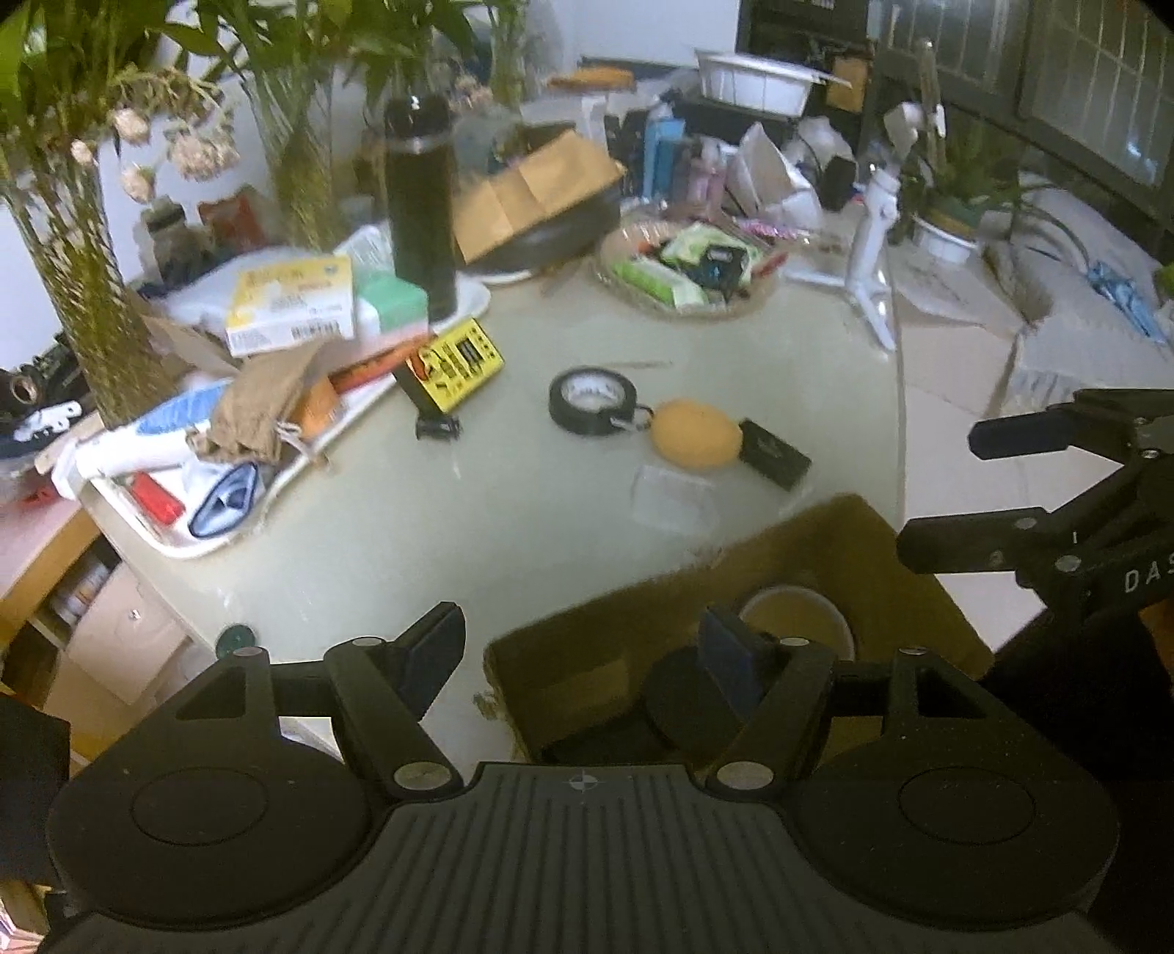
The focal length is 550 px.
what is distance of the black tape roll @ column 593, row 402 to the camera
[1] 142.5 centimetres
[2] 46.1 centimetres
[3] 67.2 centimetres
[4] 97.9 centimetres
2
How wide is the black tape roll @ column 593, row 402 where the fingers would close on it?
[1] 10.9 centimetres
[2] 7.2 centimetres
2
